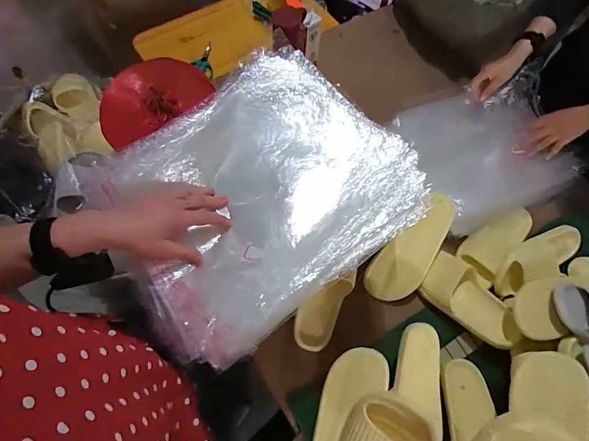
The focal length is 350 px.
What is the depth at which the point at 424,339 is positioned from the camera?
0.60 meters

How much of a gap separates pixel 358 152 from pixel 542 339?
0.50 metres

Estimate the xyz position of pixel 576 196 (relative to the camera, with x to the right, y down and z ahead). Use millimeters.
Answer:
(750, -63, 922)

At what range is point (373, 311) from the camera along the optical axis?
0.84 m

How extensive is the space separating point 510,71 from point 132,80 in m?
0.95

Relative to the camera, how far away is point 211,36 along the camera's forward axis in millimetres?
1067

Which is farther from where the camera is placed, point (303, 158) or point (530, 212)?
point (530, 212)

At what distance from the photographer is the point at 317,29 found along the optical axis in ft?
3.08

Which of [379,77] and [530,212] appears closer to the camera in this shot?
[530,212]

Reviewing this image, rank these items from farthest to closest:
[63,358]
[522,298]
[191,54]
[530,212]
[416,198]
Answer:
[191,54], [530,212], [522,298], [416,198], [63,358]

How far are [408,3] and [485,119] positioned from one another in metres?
0.53

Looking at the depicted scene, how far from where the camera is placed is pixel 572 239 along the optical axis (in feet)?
2.65

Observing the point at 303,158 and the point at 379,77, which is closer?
the point at 303,158

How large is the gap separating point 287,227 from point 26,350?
1.049 ft

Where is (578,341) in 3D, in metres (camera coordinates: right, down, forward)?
(0.517, 0.221, 0.631)

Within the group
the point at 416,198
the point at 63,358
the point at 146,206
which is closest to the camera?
the point at 63,358

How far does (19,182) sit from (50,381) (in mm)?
881

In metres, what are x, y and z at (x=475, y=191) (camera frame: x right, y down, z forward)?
(0.437, -0.070, 0.835)

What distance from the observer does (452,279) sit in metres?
0.75

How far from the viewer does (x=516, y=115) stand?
93.6cm

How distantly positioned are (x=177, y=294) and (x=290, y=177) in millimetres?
237

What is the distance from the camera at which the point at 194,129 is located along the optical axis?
21.80 inches

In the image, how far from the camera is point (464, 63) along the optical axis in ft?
3.64
